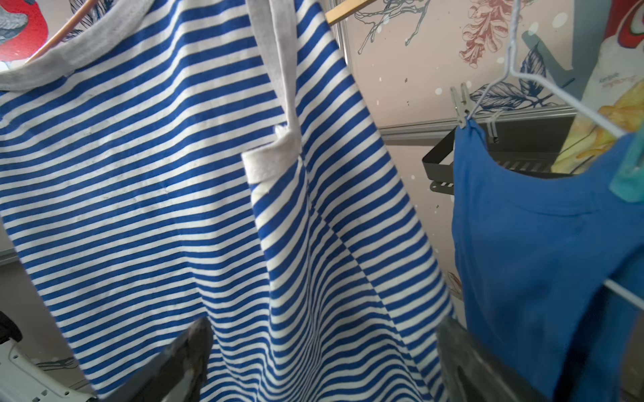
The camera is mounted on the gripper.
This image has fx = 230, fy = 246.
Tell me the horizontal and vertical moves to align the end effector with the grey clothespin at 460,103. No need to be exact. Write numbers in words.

seven inches right and two inches up

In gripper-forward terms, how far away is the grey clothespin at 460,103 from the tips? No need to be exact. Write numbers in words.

eleven inches

